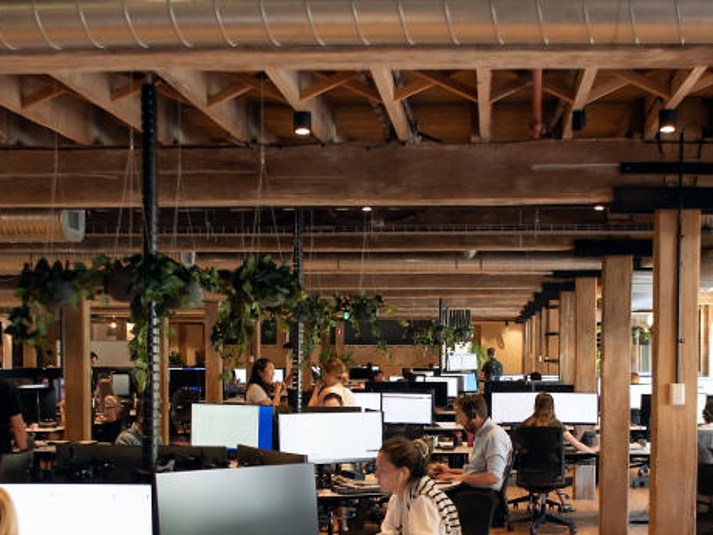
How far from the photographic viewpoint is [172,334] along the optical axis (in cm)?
861

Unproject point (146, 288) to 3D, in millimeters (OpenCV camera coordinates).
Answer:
(-1115, 114, 5082)

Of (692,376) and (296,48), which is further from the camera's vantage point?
(692,376)

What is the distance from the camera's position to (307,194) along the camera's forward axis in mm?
6994

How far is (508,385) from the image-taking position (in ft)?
39.9

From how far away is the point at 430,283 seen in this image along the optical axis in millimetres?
17910

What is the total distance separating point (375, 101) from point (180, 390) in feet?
38.7

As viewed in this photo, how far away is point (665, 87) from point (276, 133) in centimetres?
313

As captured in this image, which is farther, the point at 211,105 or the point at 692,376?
the point at 692,376

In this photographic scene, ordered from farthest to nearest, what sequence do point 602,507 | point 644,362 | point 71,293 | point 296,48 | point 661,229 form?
point 644,362
point 602,507
point 661,229
point 71,293
point 296,48

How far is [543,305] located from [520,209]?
11.9m

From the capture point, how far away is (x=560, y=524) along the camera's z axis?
32.6 feet

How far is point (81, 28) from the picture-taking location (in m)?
3.32

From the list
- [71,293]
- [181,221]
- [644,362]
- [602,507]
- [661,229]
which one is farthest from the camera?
[644,362]

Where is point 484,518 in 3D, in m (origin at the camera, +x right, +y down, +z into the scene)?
(0.66, 1.28, 4.66)

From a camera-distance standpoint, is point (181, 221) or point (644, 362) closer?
point (181, 221)

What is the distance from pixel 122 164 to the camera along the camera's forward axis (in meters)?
7.17

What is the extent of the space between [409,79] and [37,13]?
106 inches

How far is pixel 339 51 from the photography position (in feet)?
11.5

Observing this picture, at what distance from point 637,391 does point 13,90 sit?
1341cm

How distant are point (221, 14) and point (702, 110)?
449 centimetres

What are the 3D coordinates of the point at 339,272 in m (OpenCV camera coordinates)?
(-0.26, 0.09, 15.52)

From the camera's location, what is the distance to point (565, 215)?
9878 mm
